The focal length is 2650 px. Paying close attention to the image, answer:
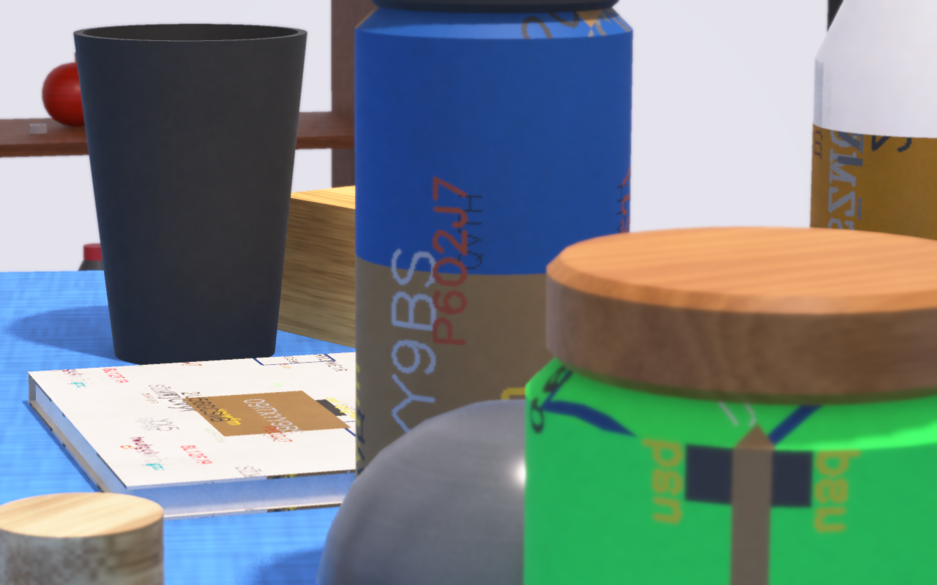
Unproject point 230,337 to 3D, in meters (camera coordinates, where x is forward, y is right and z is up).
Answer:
(0.870, -0.078, -0.015)

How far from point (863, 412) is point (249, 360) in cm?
49.0

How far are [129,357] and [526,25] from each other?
1.153ft

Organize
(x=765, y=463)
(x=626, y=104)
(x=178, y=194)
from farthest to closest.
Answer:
1. (x=178, y=194)
2. (x=626, y=104)
3. (x=765, y=463)

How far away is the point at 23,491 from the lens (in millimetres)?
707

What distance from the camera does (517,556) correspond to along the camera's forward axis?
1.477ft

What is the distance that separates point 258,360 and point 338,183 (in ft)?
6.400

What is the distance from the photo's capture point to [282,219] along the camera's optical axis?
2.881 feet

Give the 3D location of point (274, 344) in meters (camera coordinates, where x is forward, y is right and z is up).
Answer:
(0.891, -0.065, -0.017)

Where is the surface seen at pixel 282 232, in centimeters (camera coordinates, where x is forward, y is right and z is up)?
(88.0, -6.2, 2.0)

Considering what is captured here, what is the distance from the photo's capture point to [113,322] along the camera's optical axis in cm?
88.3

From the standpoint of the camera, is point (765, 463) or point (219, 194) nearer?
point (765, 463)

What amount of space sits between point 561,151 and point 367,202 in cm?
4.6

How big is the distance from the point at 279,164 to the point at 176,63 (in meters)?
0.051

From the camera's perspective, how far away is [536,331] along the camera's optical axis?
1.862 ft

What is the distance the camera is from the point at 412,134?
564 millimetres

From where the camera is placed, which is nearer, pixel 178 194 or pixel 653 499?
pixel 653 499

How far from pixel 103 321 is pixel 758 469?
2.036ft

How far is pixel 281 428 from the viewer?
738mm

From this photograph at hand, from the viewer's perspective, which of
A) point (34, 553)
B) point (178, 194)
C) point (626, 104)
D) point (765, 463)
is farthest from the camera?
point (178, 194)

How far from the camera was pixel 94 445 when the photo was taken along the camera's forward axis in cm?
71.7

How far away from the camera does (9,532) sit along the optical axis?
47.7cm
